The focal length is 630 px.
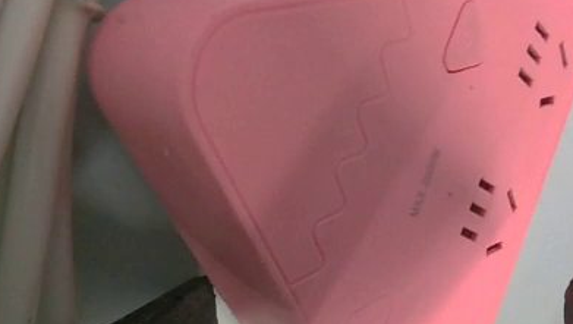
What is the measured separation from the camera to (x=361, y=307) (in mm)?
131

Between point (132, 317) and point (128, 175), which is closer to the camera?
point (132, 317)

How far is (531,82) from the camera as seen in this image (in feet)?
0.51

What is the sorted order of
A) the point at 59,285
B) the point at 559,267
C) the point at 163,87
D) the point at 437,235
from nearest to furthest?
the point at 163,87 < the point at 59,285 < the point at 437,235 < the point at 559,267

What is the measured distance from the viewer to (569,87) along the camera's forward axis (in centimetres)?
16.8

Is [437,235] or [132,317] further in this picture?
[437,235]

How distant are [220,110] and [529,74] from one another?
0.09m

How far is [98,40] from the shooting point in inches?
4.50

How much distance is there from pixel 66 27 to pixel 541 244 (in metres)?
0.17

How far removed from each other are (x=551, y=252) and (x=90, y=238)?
16.0 cm

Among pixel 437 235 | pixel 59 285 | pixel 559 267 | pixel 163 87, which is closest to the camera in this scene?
pixel 163 87

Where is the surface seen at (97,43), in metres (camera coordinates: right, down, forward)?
(-0.031, -0.019, 0.114)

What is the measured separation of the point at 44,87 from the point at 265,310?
57mm

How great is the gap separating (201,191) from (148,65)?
0.02 metres

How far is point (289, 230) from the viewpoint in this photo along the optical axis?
115 mm

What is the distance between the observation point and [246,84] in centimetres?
10.4

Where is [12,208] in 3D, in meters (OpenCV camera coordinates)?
(-0.044, 0.008, 0.112)

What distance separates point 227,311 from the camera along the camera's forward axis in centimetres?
15.9

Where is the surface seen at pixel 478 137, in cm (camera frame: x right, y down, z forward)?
(4.5, -0.6, 14.5)

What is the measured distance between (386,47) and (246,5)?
3.2 centimetres

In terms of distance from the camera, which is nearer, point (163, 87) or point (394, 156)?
point (163, 87)

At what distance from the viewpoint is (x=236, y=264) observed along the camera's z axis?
12.4 centimetres

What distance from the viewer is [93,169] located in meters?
0.14
